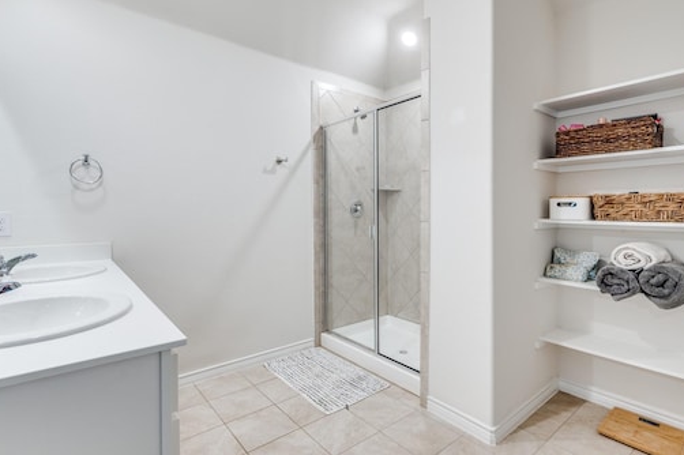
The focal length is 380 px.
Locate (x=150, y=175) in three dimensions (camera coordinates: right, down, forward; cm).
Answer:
(-112, -31, 225)

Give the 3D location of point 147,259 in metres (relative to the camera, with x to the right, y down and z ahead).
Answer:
(-1.14, 0.19, 2.27)

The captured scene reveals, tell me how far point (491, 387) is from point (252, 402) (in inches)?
51.7

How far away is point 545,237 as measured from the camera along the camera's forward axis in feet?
6.94

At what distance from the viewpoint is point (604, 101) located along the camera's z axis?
1966 mm

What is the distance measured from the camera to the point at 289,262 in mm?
2843

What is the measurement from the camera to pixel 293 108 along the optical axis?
2.79 meters

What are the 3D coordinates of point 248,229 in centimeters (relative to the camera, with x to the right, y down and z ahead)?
(-64, 1, 263)

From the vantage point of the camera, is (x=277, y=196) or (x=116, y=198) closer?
(x=116, y=198)

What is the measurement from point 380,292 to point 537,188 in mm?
1367

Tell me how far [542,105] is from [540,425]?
1678 millimetres

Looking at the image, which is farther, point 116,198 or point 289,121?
point 289,121

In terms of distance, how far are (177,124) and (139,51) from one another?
434 millimetres

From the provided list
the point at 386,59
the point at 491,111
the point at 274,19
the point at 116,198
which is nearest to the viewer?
the point at 491,111

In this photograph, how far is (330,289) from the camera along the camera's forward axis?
9.99 feet

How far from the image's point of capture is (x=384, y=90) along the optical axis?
3.34 metres

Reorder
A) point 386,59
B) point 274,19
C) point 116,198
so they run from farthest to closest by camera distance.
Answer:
point 386,59 → point 274,19 → point 116,198

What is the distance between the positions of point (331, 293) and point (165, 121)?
1.69 m

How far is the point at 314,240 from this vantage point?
9.69 feet

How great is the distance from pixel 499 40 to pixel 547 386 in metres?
1.90

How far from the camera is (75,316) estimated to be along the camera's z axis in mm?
1246

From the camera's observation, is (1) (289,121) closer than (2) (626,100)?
No

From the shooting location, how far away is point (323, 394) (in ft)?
7.48
